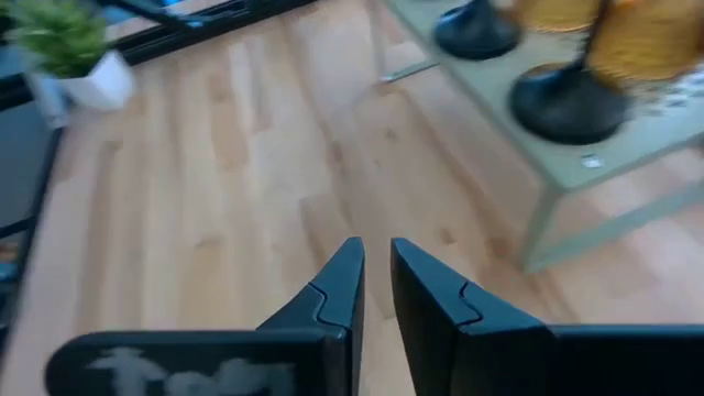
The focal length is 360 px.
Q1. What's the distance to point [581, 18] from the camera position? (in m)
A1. 0.261 m.

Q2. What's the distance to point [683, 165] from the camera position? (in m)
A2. 0.336 m.

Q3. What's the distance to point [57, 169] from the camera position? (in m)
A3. 0.504 m.

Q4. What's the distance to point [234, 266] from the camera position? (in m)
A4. 0.363 m.

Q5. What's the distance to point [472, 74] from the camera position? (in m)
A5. 0.261 m.

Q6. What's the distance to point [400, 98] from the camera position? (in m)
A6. 0.458 m.

